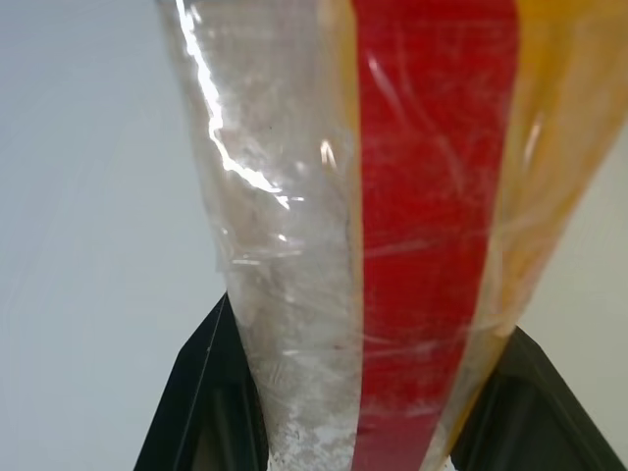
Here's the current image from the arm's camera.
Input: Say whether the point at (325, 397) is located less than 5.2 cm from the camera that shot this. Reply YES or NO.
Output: NO
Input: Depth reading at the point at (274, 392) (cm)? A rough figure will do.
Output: 7
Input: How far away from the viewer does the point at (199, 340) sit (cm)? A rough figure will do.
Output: 7
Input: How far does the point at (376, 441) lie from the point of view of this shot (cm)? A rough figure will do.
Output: 7
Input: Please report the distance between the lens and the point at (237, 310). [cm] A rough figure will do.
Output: 8
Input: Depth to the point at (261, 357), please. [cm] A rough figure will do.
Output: 7
